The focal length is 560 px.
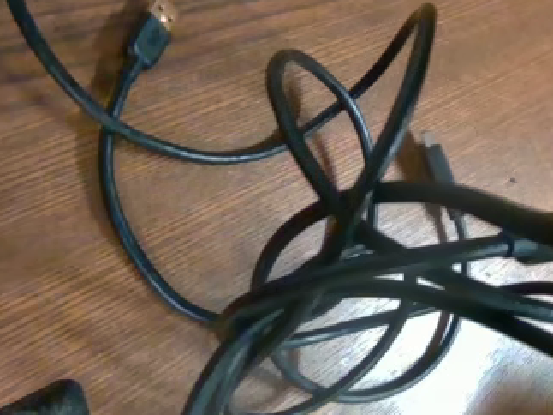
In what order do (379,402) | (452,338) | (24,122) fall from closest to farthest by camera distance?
(24,122) < (379,402) < (452,338)

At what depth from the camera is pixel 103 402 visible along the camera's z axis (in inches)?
8.79

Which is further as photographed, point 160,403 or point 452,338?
point 452,338

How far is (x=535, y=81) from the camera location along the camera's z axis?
0.362 m

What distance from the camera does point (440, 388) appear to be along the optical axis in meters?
0.290

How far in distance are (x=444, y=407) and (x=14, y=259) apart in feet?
0.711

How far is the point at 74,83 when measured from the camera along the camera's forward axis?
0.229 metres

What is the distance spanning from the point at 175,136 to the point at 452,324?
176mm

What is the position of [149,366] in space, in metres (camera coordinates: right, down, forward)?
(-0.049, 0.063, 0.232)

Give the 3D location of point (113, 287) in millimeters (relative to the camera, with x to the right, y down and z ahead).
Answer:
(-63, 32, 231)

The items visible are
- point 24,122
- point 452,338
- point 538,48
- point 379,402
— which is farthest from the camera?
point 538,48

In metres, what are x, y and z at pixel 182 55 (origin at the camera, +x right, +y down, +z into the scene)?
(-0.040, -0.067, 0.258)

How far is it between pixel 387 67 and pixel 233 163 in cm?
11.1

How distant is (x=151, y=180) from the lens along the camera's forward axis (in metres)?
0.244

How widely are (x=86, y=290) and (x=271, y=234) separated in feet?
0.266

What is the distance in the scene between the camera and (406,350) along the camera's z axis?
28.4 cm

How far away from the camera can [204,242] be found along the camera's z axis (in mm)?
249

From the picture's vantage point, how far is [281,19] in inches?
11.12

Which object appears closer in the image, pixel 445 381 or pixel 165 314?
pixel 165 314

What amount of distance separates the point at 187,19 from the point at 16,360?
156mm

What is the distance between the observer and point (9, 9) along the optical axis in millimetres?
231

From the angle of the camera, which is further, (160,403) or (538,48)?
(538,48)

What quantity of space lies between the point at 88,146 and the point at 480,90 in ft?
0.758
